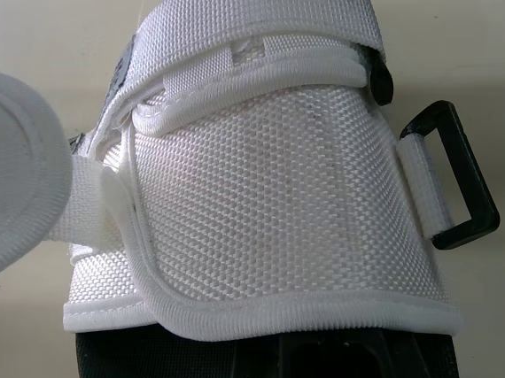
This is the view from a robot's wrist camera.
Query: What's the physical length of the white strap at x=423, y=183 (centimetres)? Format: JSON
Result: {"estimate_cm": 2.8}
